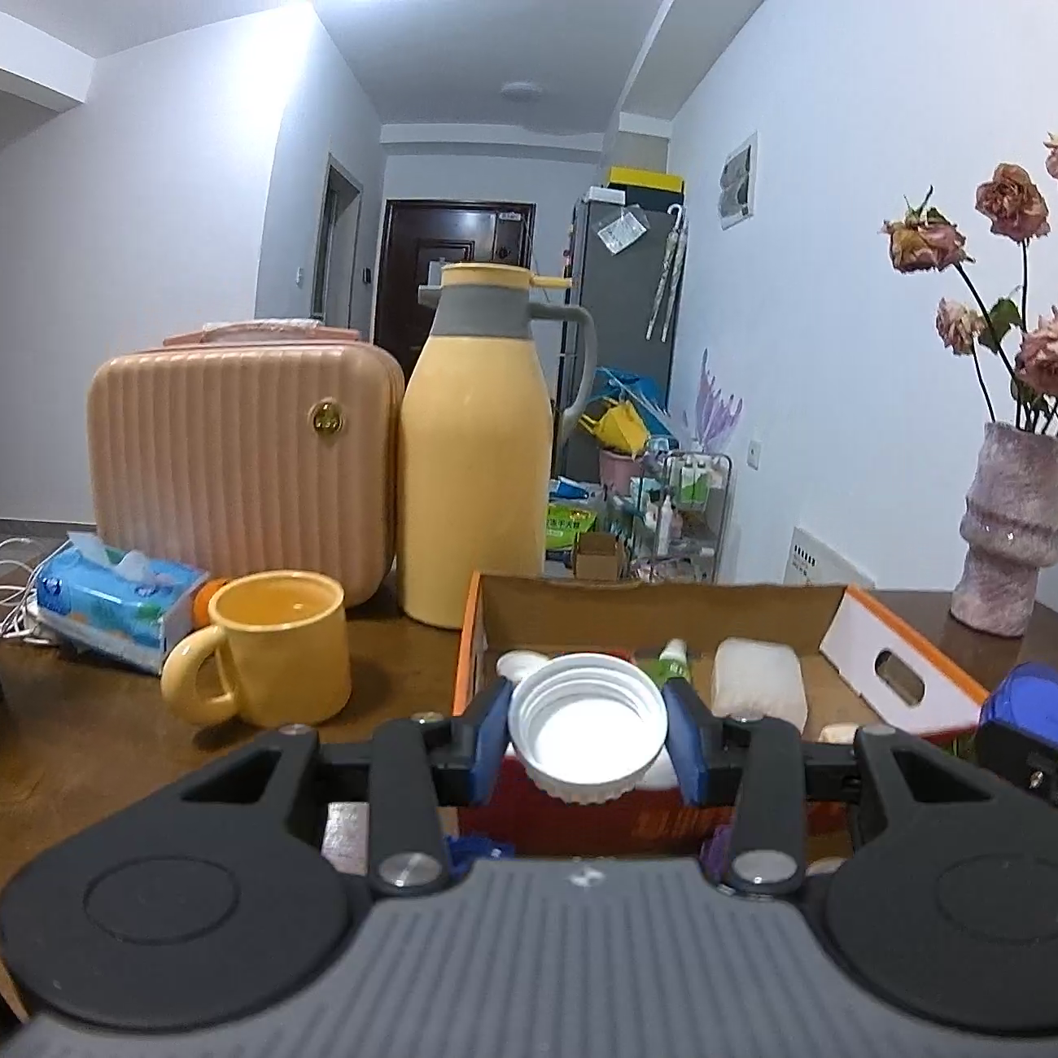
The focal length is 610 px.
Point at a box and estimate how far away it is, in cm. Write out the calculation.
Pixel: (599, 553)
Opposite edges: (574, 556), (626, 556)
Apparent span = 626 − 574 = 52 px
Actual span ≈ 19.7 cm
Distance = focal length × actual span ÷ apparent span = 610 × 19.7 ÷ 52 = 231.1 cm
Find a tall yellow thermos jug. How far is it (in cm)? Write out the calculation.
Pixel: (477, 405)
Opposite edges: (461, 626), (518, 267)
Apparent span = √((518 − 461)² + (626 − 267)²) = 363 px
Actual span ≈ 31.4 cm
Distance = focal length × actual span ÷ apparent span = 610 × 31.4 ÷ 363 = 52.8 cm
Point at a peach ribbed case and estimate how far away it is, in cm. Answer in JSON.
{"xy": [215, 472], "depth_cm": 45.1}
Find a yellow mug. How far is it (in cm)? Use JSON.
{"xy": [277, 633], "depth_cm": 33.3}
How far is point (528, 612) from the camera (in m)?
0.485
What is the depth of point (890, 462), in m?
1.214
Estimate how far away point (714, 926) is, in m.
0.050
